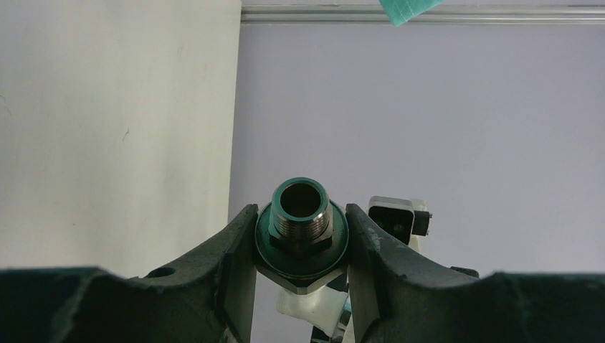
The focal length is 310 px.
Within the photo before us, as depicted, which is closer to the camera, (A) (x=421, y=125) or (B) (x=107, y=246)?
(B) (x=107, y=246)

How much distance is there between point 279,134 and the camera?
2.498 ft

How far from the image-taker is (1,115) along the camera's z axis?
0.221 meters

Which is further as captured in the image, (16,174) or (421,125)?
(421,125)

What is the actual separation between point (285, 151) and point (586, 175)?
685mm

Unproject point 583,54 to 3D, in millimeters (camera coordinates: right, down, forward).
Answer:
(651, -272, 702)

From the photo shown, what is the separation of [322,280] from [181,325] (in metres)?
0.075

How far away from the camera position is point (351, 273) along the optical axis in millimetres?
129

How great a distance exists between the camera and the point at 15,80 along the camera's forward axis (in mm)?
229

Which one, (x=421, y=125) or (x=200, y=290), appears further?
(x=421, y=125)

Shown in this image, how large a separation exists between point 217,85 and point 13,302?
0.624 metres

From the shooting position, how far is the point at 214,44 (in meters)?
0.596

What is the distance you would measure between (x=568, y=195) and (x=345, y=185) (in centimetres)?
49.9

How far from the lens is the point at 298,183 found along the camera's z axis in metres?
0.117

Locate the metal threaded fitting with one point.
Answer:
[302, 215]

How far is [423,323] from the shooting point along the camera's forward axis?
54mm

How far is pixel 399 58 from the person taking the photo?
746 millimetres

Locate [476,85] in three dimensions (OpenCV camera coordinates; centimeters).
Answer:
(41.1, -20.3, 72.1)
